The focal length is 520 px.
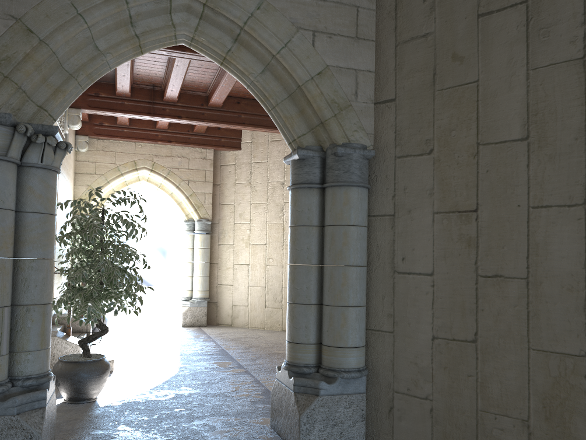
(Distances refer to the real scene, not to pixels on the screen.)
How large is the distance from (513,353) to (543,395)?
0.73ft

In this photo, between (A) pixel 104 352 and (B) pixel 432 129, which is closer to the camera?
(B) pixel 432 129

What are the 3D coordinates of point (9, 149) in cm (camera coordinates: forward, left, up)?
(249, 136, 33)

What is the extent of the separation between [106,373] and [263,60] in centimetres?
253

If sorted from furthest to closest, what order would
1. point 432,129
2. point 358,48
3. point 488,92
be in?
point 358,48 > point 432,129 > point 488,92

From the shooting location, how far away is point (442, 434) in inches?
106

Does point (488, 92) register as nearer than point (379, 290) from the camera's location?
Yes

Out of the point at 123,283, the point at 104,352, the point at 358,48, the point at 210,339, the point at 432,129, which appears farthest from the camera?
the point at 210,339

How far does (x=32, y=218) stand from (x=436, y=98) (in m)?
2.23

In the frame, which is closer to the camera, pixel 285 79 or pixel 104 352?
pixel 285 79

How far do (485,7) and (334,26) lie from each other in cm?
82

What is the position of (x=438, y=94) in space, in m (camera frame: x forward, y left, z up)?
(2.89, -0.80, 0.69)

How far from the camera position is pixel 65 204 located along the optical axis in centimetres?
382

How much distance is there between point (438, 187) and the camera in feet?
9.33

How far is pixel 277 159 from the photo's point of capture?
8355mm

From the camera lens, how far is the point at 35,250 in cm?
260

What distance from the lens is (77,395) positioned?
3.69 m

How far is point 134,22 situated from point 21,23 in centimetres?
56

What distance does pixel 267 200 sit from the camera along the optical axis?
838 cm

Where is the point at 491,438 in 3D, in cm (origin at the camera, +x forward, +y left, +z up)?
(252, -99, -109)

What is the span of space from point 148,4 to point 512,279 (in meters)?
2.35

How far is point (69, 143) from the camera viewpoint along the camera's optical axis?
2759 millimetres

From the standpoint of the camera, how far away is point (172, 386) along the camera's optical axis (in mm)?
4310
